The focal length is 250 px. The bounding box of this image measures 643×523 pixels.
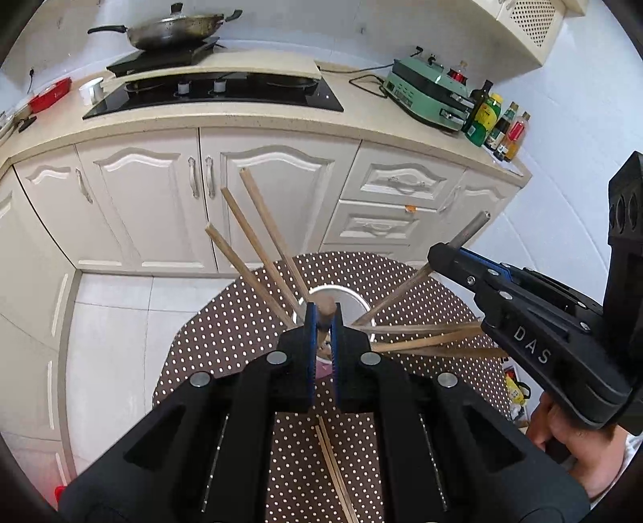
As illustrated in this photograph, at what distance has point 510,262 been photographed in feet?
2.88

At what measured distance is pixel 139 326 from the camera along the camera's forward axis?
0.80 m

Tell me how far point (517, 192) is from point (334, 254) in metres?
0.97

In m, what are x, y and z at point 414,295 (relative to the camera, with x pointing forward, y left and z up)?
(0.390, -0.154, -0.079)

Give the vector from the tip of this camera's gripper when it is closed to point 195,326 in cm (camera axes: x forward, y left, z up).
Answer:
(14.6, 16.3, -6.5)

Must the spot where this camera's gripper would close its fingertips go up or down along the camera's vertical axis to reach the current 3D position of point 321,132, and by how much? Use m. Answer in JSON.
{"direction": "up", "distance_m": 0.302}

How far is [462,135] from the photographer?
776 mm

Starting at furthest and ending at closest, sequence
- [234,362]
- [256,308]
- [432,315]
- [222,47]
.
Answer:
[222,47] → [432,315] → [256,308] → [234,362]

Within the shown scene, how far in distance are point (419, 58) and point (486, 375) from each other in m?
1.18

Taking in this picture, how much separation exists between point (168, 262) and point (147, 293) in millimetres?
225

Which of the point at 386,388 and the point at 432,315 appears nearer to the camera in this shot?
the point at 386,388

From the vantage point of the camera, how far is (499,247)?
94.4 centimetres

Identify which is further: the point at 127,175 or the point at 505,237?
the point at 505,237

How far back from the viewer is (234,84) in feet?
1.77

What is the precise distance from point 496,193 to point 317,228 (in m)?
0.74

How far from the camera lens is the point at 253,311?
1.020 ft

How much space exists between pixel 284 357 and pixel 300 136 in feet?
1.81

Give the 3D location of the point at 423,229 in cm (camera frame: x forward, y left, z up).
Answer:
(94.2, -40.6, 7.5)

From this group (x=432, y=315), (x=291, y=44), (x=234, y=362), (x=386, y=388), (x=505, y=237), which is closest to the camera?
(x=386, y=388)

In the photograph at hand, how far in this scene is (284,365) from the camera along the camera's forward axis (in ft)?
0.24

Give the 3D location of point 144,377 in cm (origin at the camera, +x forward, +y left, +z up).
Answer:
(68.4, 69.9, -50.7)

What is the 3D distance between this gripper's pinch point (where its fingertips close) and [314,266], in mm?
250

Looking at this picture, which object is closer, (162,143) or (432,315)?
(432,315)

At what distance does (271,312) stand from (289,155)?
411 mm

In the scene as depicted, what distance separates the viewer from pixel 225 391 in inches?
2.57

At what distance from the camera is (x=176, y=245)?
2.544 ft

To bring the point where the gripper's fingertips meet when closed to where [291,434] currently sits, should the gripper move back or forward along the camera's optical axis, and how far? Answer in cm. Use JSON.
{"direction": "forward", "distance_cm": 9.5}
